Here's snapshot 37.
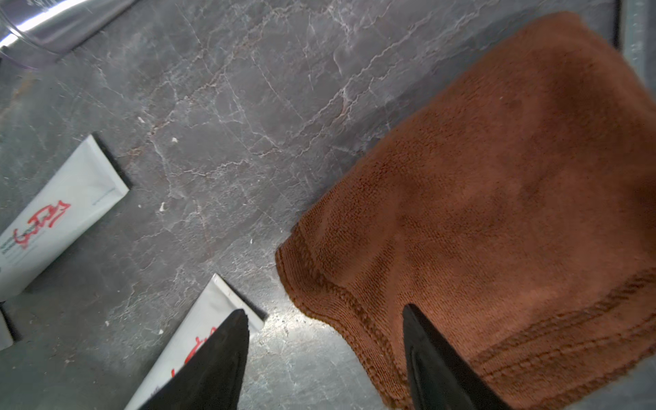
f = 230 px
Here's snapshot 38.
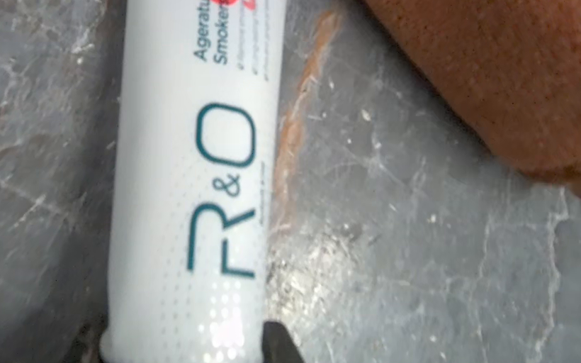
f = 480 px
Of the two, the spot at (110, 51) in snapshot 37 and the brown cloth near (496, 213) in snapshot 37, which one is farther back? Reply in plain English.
Of the spot at (110, 51) in snapshot 37 and the brown cloth near (496, 213) in snapshot 37, the one with the larger depth is the spot at (110, 51) in snapshot 37.
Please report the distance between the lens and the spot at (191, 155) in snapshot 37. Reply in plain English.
The z-distance from the camera to the spot at (191, 155) in snapshot 37 is 6 in.
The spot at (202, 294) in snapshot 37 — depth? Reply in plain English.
Measured from the camera, the spot at (202, 294) in snapshot 37 is 7 in away.
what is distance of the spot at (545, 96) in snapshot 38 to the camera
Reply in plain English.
The photo places the spot at (545, 96) in snapshot 38 at a depth of 5 in.
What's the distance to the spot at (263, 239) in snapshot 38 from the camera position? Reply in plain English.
Looking through the camera, the spot at (263, 239) in snapshot 38 is about 4 in away.
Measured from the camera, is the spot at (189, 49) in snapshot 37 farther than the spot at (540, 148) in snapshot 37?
Yes
